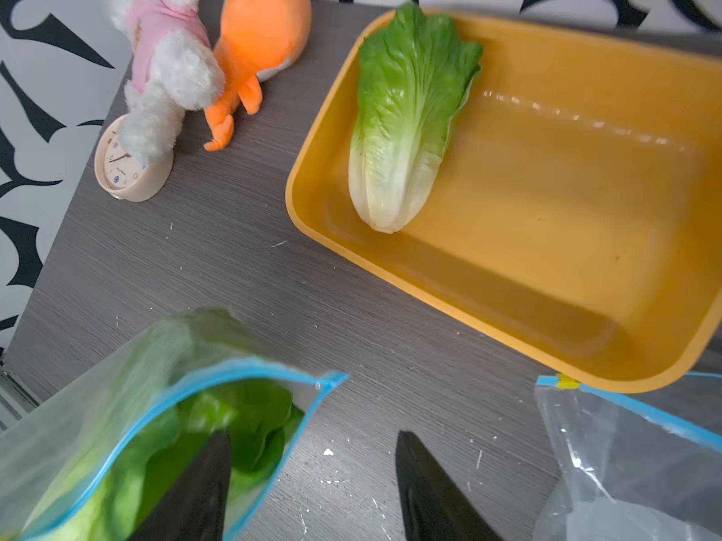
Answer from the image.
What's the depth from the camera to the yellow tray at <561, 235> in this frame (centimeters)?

about 32.2 cm

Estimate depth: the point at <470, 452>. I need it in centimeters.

about 31.4 cm

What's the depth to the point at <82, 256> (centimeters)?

about 45.6 cm

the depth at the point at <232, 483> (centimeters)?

about 12.0 cm

